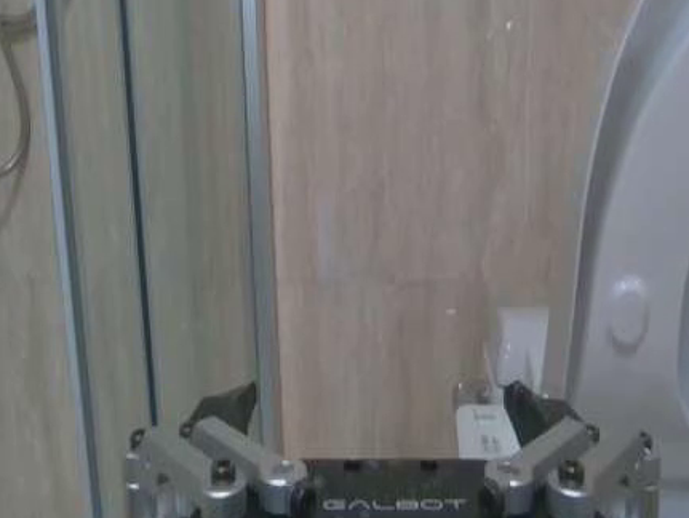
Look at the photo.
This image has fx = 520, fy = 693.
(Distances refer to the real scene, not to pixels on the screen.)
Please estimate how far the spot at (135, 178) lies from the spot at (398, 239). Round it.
19 inches
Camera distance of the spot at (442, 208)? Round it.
34 inches
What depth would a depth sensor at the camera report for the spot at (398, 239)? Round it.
35 inches
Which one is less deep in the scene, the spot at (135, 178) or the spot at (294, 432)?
The spot at (135, 178)
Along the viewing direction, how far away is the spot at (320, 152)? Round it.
35 inches
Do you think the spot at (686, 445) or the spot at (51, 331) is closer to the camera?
The spot at (686, 445)
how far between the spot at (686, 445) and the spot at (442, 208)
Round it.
18 inches
